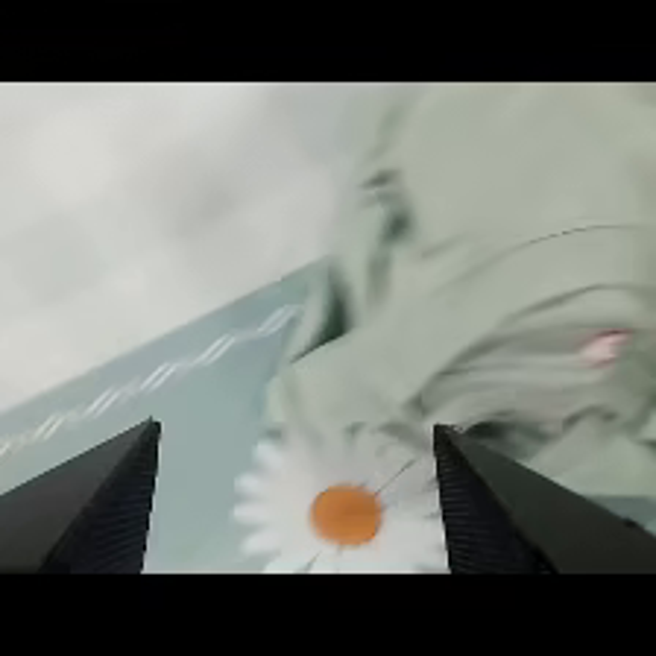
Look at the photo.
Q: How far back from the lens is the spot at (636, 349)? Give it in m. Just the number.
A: 0.341
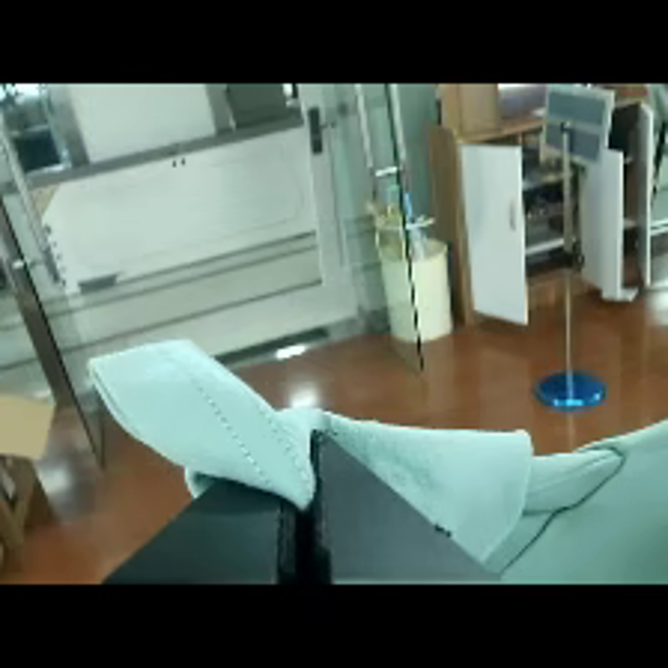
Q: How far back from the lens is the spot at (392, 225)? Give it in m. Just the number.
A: 2.525
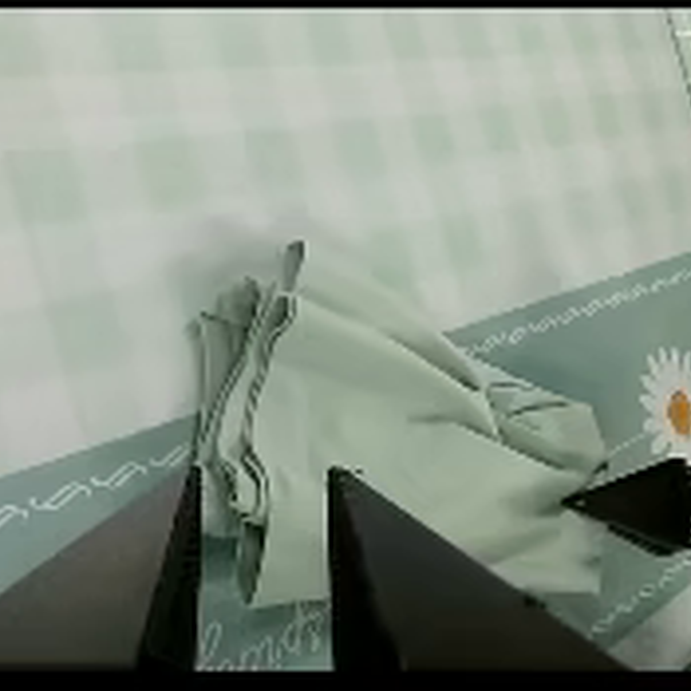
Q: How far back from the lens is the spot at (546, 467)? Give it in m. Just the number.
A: 0.681
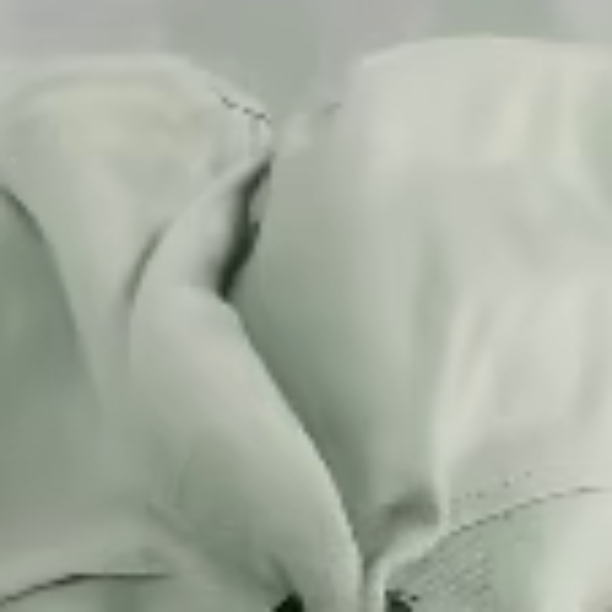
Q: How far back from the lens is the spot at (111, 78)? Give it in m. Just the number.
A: 0.266
